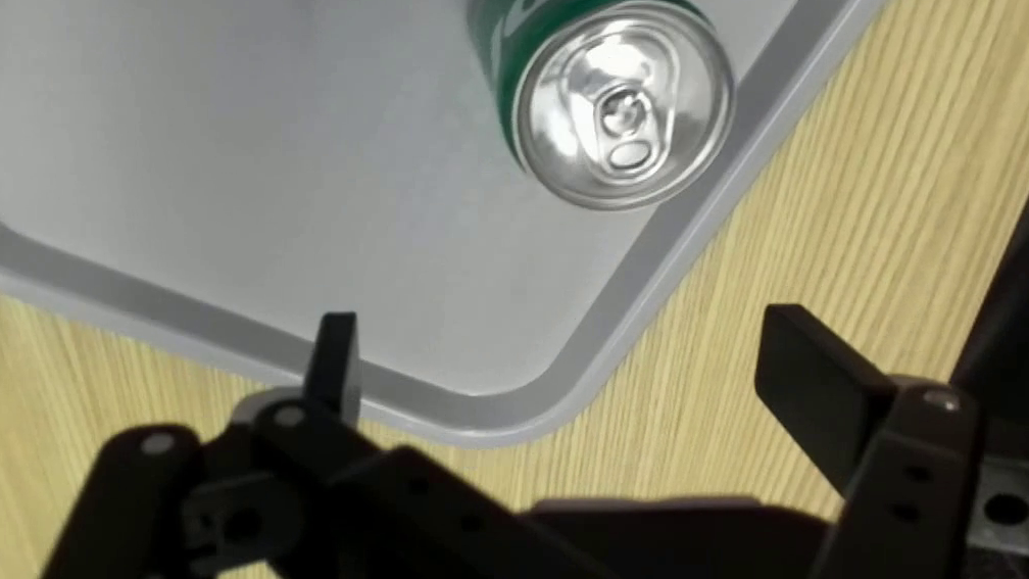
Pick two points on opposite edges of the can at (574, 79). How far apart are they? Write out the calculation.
Physical size ≈ 5.3 cm
Edge pixels: (496, 106), (715, 32)
Size in pixels = √((715 − 496)² + (106 − 32)²) = 231 px
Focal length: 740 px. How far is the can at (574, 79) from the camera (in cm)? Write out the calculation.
Depth = focal length × physical size / size in pixels = 740 × 5.3 / 231 = 17.0 cm
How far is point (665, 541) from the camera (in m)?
0.087
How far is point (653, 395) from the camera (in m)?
0.360
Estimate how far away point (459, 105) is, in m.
0.286
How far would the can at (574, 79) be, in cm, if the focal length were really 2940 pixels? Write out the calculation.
Depth = focal length × physical size / size in pixels = 2940 × 5.3 / 231 = 67.5 cm
